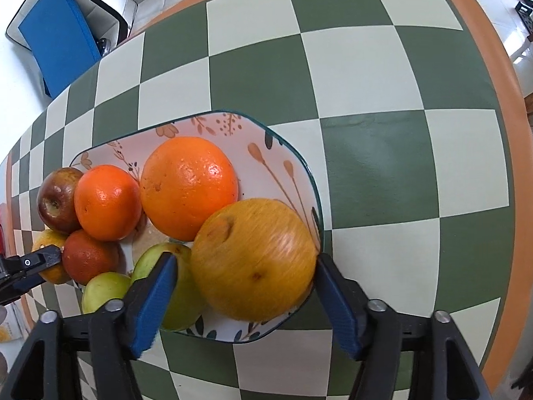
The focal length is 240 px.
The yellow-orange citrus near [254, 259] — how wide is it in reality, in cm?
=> About 5.8 cm.
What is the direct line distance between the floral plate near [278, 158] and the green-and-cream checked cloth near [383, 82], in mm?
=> About 99 mm.
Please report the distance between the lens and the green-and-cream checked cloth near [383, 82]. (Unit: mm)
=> About 140 mm.
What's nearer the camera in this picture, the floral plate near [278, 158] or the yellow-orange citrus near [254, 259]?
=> The yellow-orange citrus.
